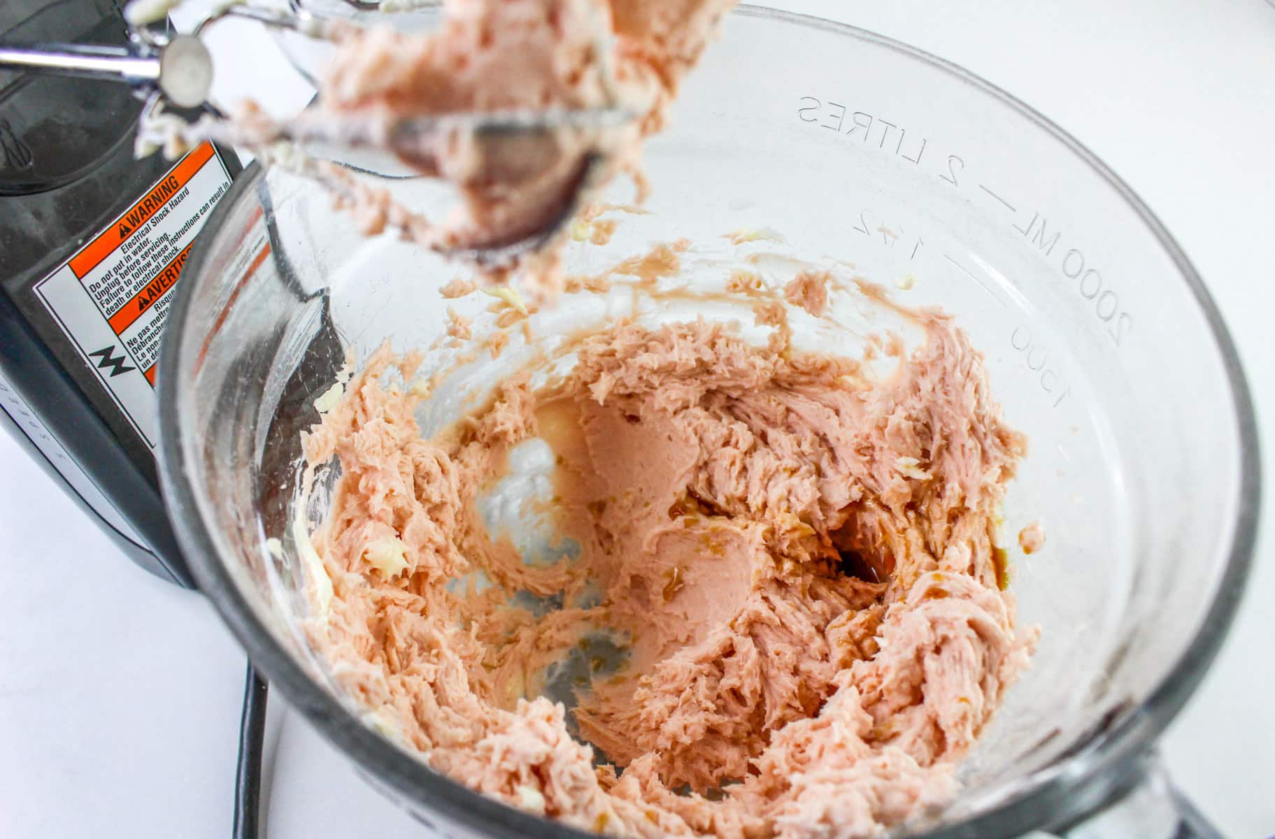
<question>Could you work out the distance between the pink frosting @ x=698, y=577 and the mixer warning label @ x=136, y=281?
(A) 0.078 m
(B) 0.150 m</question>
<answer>(B)</answer>
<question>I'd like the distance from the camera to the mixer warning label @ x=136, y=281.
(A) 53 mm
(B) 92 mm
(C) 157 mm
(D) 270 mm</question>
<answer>(D)</answer>
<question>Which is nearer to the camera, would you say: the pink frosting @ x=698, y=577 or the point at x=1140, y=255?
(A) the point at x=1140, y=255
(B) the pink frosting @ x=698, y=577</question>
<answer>(A)</answer>
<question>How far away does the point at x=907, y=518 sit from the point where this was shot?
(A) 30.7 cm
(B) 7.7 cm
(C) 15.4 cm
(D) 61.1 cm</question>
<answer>(A)</answer>
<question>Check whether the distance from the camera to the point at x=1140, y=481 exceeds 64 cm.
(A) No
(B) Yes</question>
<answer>(A)</answer>
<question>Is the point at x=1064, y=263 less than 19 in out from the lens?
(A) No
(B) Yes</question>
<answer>(B)</answer>
